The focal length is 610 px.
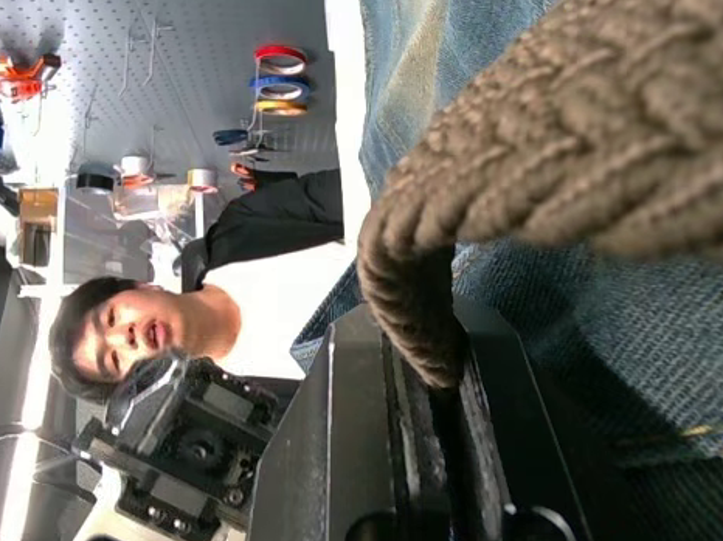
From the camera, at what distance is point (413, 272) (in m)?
0.063

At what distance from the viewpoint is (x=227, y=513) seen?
0.701ft

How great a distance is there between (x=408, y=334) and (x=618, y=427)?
0.035 m

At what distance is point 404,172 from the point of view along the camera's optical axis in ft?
0.209

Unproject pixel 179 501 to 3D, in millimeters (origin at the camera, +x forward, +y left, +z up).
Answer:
(210, 63, -80)

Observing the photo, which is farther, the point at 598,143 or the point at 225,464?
the point at 225,464

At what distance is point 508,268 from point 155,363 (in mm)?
177

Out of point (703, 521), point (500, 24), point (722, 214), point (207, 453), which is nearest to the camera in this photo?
point (722, 214)

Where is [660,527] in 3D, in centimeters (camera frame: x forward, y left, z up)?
(7.6, -3.8, -3.3)

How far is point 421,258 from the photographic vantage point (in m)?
0.062

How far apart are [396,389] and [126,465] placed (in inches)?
6.70

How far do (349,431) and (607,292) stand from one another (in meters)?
0.044

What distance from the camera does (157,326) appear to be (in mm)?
906

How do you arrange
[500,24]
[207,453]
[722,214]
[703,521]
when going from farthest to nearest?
[207,453] > [500,24] > [703,521] > [722,214]

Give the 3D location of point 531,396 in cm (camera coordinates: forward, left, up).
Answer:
(6.6, -1.9, -1.4)

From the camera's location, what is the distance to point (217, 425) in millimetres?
216

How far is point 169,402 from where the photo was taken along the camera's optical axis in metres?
0.213

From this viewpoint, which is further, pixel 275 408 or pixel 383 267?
pixel 275 408

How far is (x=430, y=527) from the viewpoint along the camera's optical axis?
59 mm

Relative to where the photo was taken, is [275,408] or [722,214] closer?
[722,214]

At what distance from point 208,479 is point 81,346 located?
780 millimetres

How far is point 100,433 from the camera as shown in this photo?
21.8 centimetres
